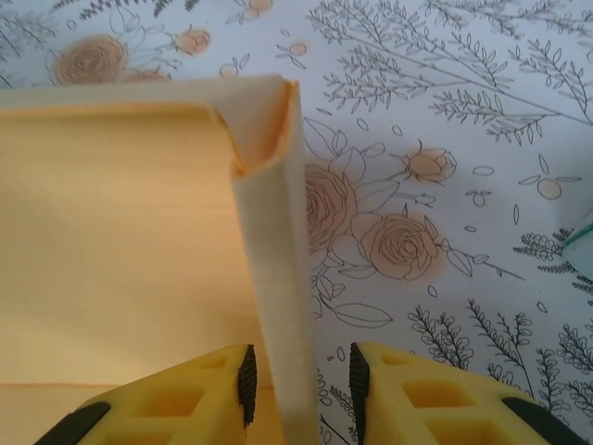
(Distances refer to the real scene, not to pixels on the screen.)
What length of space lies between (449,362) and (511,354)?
0.021 meters

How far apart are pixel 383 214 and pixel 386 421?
0.094 metres

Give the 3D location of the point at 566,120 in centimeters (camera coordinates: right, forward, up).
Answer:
(11.6, 15.6, 4.4)

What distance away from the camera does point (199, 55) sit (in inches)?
7.45

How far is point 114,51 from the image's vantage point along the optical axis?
196 mm

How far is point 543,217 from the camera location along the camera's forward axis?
0.140 meters

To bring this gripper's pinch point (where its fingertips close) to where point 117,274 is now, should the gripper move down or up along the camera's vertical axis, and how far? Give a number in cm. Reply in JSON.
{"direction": "up", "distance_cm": 2.1}

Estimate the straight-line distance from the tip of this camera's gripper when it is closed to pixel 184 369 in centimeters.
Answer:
3.1

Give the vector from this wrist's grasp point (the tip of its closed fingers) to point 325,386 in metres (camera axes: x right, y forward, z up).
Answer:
(0.008, 0.030, -0.020)

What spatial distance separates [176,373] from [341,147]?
11.6 centimetres

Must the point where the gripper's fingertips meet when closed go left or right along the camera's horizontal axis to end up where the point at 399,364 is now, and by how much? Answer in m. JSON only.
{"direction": "right", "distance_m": 0.020}

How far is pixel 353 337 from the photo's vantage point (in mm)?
128

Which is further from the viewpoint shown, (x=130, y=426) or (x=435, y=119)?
(x=435, y=119)

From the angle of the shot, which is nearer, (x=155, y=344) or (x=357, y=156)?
(x=155, y=344)

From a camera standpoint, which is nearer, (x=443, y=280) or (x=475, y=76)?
(x=443, y=280)

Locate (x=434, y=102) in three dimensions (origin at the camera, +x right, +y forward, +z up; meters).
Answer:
(0.062, 0.165, 0.055)

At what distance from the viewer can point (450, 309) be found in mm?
129

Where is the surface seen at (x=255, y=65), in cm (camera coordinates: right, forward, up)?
(-2.2, 18.3, 8.0)

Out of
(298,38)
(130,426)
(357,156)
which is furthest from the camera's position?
(298,38)

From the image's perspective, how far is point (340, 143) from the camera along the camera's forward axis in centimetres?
16.0

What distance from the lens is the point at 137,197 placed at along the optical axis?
0.087 meters

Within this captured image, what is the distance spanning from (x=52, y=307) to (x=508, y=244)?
0.156 meters

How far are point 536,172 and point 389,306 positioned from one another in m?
0.084

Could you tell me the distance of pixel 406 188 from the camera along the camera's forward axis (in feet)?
0.490

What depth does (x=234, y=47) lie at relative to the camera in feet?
0.621

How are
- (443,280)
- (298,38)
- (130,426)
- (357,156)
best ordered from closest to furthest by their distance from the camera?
(130,426), (443,280), (357,156), (298,38)
